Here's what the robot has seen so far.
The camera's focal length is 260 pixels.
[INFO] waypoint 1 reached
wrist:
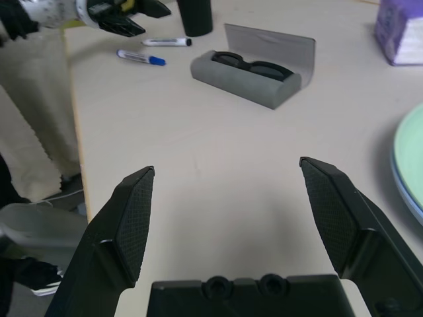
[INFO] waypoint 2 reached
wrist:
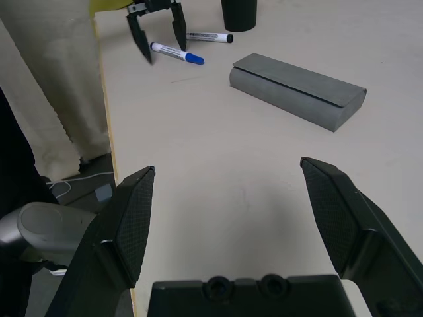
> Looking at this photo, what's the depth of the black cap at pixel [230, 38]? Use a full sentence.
The black cap at pixel [230, 38] sits 43 centimeters from the camera.
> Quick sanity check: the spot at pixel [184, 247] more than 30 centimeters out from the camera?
No.
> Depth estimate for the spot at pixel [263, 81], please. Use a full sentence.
The camera sees the spot at pixel [263, 81] at a depth of 31 centimeters.
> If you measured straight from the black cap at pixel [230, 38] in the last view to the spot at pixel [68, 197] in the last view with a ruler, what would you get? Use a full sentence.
The direct distance between the black cap at pixel [230, 38] in the last view and the spot at pixel [68, 197] in the last view works out to 108 centimeters.
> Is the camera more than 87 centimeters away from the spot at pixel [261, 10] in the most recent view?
No.
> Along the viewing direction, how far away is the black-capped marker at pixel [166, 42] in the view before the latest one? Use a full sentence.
Measured from the camera, the black-capped marker at pixel [166, 42] in the view before the latest one is 49 centimeters away.
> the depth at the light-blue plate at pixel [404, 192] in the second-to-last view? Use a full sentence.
The camera depth at the light-blue plate at pixel [404, 192] in the second-to-last view is 18 centimeters.
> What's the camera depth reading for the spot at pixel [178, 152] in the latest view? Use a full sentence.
Along the camera's viewing axis, the spot at pixel [178, 152] in the latest view is 28 centimeters out.
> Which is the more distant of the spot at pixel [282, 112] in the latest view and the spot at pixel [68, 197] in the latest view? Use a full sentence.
Of the spot at pixel [282, 112] in the latest view and the spot at pixel [68, 197] in the latest view, the one farther from the camera is the spot at pixel [68, 197] in the latest view.
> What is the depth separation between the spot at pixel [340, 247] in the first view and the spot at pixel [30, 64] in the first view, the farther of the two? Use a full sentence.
The spot at pixel [30, 64] in the first view sits deeper in the scene than the spot at pixel [340, 247] in the first view, by 91 centimeters.
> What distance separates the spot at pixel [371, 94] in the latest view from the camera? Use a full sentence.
The depth of the spot at pixel [371, 94] in the latest view is 31 centimeters.
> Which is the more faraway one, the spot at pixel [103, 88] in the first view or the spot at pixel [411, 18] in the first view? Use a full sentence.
Of the spot at pixel [103, 88] in the first view and the spot at pixel [411, 18] in the first view, the more distant from the viewpoint is the spot at pixel [103, 88] in the first view.
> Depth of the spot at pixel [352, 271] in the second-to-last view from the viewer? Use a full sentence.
The depth of the spot at pixel [352, 271] in the second-to-last view is 8 centimeters.
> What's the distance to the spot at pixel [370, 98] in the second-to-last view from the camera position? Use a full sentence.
The estimated depth of the spot at pixel [370, 98] in the second-to-last view from the camera is 30 centimeters.
